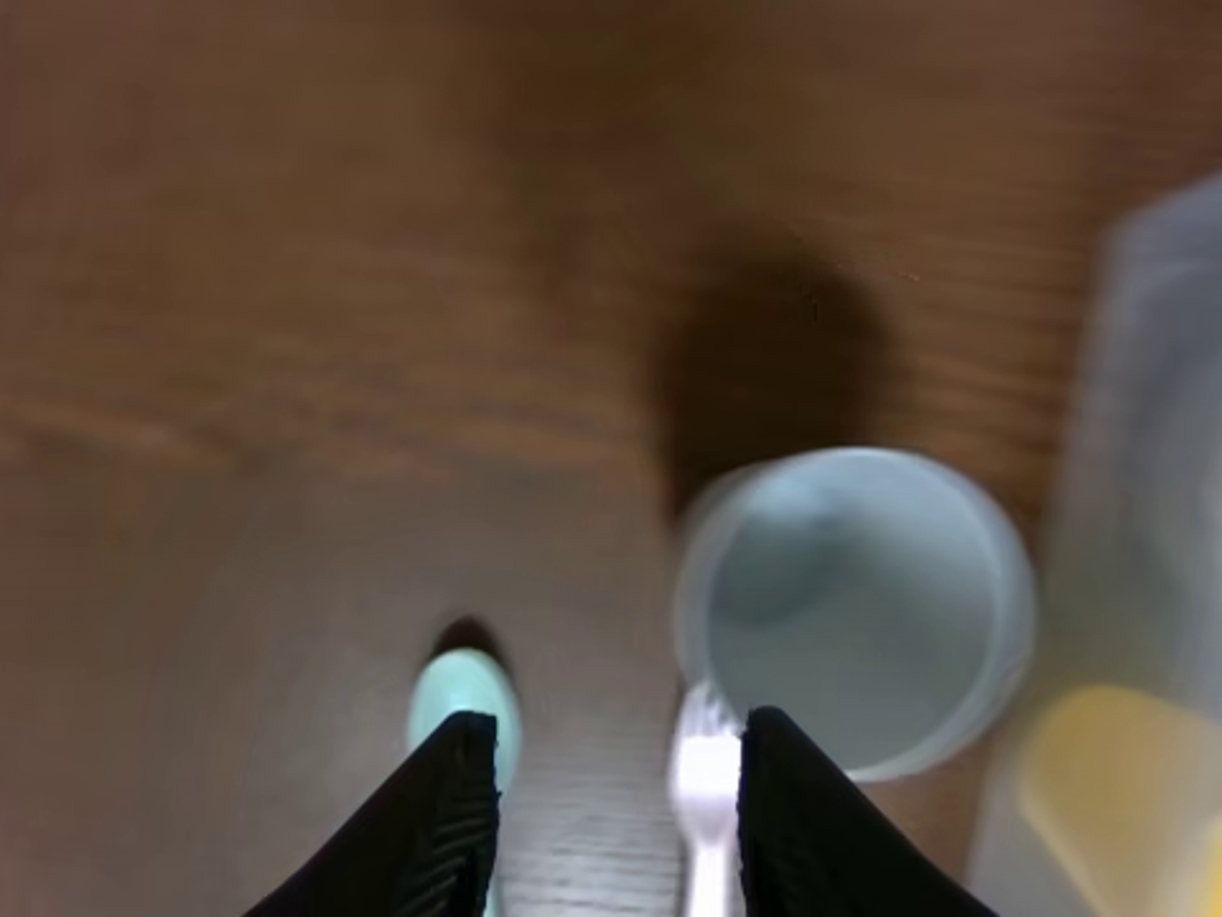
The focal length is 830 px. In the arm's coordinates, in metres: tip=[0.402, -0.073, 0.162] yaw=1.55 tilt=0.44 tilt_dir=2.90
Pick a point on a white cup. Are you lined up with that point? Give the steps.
White cup: pixel (856, 589)
Where the gripper would land: (542, 551)
Gap right in the image ~ 0.098 m
Gap up in the image ~ -0.011 m
Image right, in the arm's axes = (cos(yaw), sin(yaw)) = (cos(1.55), sin(1.55)) = (0.021, 1.000)
Image up, in the arm's axes = (-sin(yaw), cos(yaw)) = (-1.000, 0.021)
Move = gap right * image right + gap up * image up = 0.098 * (0.021, 1.000) + (-0.011) * (-1.000, 0.021) = (0.013, 0.098) m
New position = tip + move = (0.402, -0.073) + (0.013, 0.098) = (0.415, 0.025) m
Distance to move = sqrt(0.013**2 + 0.098**2) = 0.099 m
Lined up (within 0.02 m)? 0.099 >= 0.02, so no
